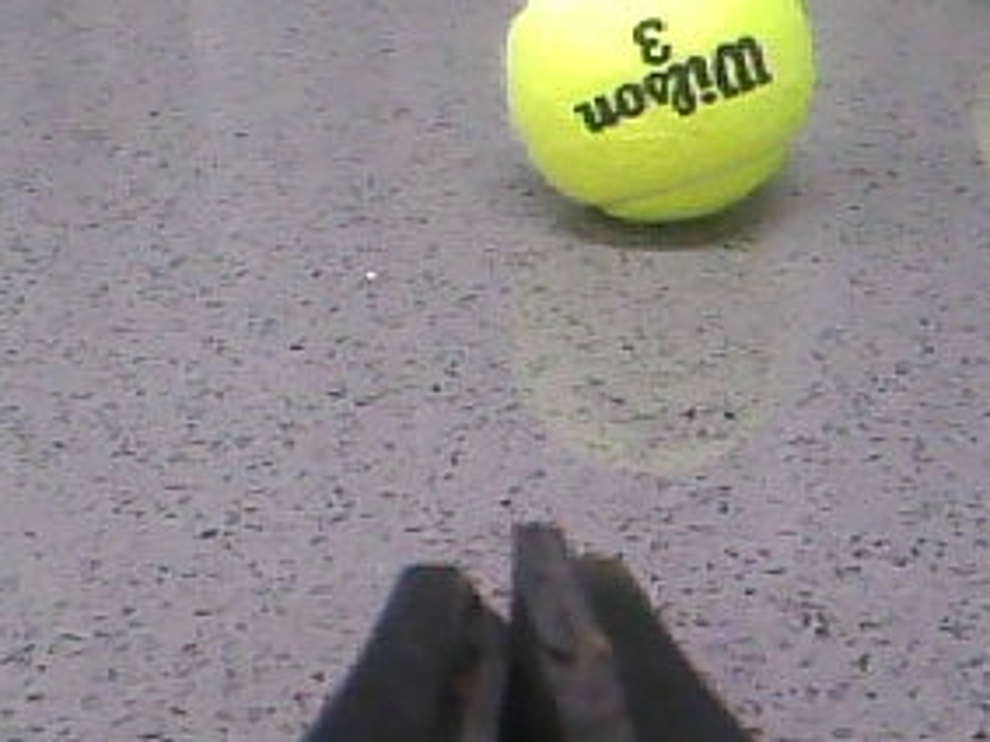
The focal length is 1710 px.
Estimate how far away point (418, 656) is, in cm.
10.4
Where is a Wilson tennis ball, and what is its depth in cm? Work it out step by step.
Position in the image: (659, 33)
Edges: (508, 66), (813, 66)
Apparent size = 813 - 508 = 305 px
Physical size ~ 6.5 cm
Distance = focal length * physical size / apparent size = 1710 * 6.5 / 305 = 36.4 cm
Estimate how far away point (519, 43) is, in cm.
37.0
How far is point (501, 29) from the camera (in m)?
0.526
